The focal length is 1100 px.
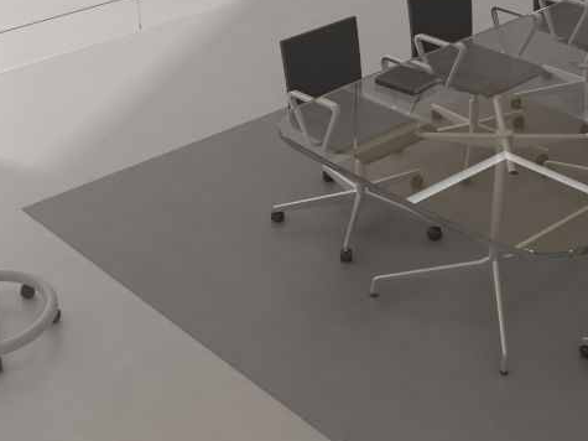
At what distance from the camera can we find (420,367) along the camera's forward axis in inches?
153

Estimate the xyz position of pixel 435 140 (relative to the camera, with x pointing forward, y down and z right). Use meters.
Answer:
(3.81, -0.28, 0.49)

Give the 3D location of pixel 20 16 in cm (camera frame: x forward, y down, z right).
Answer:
(625, -117, -157)

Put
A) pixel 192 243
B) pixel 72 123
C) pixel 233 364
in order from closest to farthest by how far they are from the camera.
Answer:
1. pixel 233 364
2. pixel 192 243
3. pixel 72 123

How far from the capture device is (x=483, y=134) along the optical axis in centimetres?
385

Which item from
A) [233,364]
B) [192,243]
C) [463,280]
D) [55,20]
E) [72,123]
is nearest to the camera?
[233,364]

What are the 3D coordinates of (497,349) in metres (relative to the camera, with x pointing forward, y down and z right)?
(3.96, 0.46, 0.73)

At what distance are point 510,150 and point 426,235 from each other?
3.19 feet

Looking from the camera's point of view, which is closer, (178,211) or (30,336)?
(30,336)

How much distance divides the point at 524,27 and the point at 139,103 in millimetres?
2172

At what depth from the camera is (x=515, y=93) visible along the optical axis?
4.14 m

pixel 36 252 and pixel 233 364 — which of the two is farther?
pixel 36 252

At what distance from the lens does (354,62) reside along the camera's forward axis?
15.5 feet

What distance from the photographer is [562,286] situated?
4.30 m

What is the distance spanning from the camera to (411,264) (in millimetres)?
4455

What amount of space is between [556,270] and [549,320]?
35 centimetres

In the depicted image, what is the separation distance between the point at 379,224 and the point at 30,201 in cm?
159

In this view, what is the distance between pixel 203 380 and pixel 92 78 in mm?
2826

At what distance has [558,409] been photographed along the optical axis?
12.1 feet

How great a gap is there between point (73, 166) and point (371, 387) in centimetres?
215

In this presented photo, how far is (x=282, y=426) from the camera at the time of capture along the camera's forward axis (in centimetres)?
364

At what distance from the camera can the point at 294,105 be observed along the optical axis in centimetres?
442

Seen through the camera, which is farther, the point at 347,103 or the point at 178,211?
the point at 178,211
